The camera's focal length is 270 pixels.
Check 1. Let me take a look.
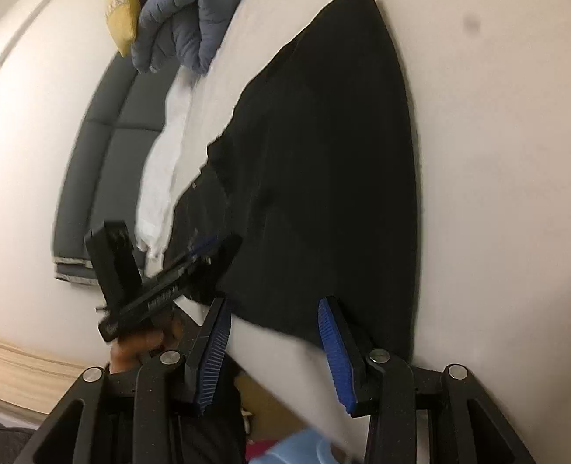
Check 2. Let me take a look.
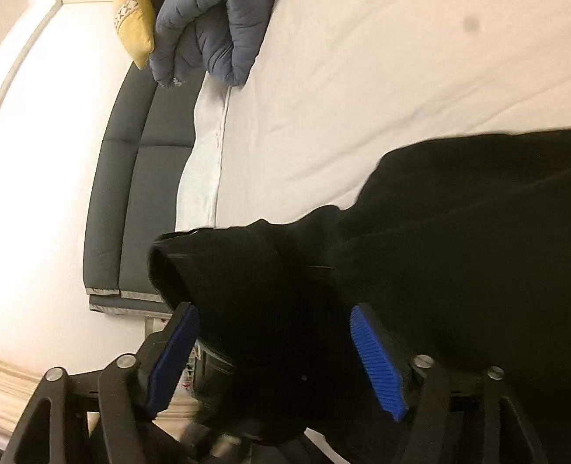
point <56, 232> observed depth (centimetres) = 128.0
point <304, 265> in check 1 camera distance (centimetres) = 15.5
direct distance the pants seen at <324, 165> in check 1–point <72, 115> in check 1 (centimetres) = 216.7
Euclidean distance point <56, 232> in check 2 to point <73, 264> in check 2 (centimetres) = 24.2
